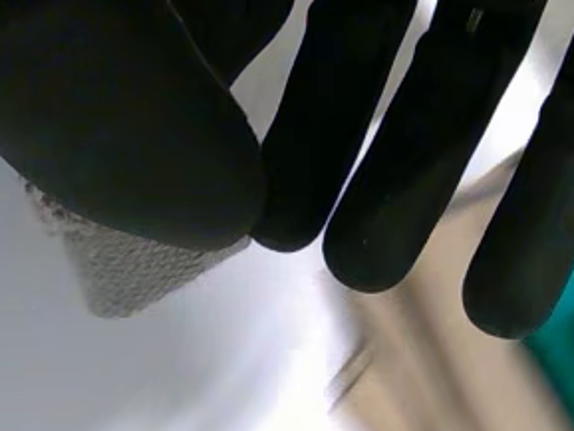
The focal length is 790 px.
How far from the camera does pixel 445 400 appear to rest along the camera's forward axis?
10.34 inches

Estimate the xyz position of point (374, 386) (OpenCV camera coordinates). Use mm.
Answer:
(30, 59, 265)

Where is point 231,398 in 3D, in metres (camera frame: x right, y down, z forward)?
(-0.017, 0.055, 0.233)

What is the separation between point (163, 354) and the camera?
0.726 ft

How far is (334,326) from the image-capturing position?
28.4 cm

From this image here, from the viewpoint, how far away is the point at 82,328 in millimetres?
205

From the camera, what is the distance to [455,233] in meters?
0.27

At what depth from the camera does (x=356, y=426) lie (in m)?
0.27

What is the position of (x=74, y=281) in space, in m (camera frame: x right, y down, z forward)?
(-0.057, 0.018, 0.210)

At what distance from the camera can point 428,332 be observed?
26.9cm

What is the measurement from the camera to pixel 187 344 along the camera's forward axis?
0.23 meters

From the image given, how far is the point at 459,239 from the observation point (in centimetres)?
26.9
